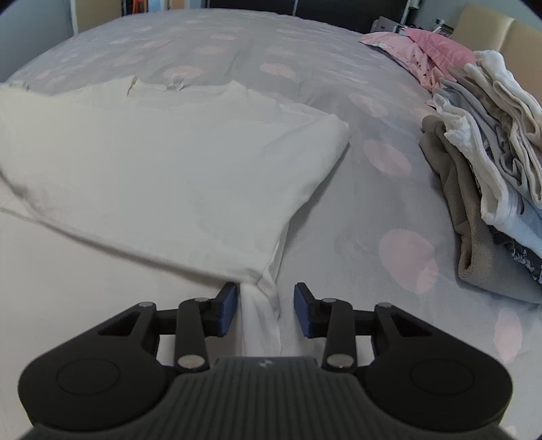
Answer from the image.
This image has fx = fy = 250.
**Question:** Depth to the spot at [198, 35], please. I need it in m.
**Answer:** About 0.534 m.

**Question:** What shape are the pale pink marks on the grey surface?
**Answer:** Round dots

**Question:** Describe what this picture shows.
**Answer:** Two black gripper fingers hold a pinch of a white garment on a grey surface with pale pink dots, with a stack of folded fabric on the right.

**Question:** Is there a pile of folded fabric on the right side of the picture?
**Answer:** Yes, there is

**Question:** Assess if the white T-shirt seen at [142, 162] is at a larger distance from the camera than the spot at [396, 286].
**Answer:** Yes.

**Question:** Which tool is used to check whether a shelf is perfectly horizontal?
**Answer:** A spirit level

